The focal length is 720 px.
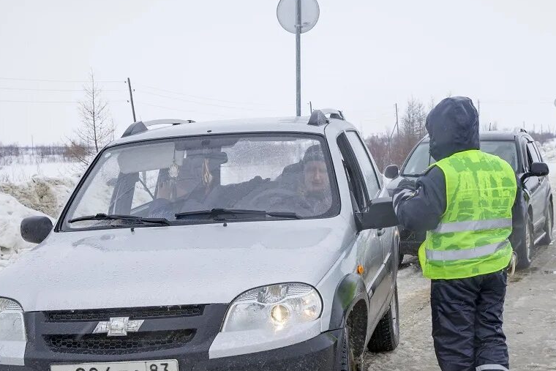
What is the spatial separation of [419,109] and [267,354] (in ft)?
125

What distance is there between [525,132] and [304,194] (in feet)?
22.9

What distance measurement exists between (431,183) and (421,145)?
6034 millimetres

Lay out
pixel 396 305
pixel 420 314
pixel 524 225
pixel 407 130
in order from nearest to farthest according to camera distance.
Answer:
pixel 396 305
pixel 420 314
pixel 524 225
pixel 407 130

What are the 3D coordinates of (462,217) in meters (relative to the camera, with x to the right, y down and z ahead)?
(1.03, 0.18, 3.90)

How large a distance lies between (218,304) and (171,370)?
1.07ft

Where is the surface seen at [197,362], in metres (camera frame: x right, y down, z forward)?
(-0.33, 0.73, 2.99)

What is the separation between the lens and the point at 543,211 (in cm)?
965

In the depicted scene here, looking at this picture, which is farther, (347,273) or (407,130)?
(407,130)

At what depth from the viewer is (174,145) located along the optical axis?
462 cm

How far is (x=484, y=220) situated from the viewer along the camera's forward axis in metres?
3.90

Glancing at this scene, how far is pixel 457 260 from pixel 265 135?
145cm

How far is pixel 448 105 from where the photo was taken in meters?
4.06

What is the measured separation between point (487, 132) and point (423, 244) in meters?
6.05

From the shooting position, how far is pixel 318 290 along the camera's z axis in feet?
10.4

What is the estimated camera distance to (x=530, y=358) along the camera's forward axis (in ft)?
16.6

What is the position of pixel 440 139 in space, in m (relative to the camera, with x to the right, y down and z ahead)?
(0.93, -0.26, 4.04)

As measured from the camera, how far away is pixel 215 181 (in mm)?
4294

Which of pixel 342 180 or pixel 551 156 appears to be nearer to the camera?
pixel 342 180

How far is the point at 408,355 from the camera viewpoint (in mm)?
5327

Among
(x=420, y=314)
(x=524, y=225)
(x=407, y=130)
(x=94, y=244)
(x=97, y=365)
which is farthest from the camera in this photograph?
(x=407, y=130)

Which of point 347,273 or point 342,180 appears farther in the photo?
point 342,180

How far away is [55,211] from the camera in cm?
1312
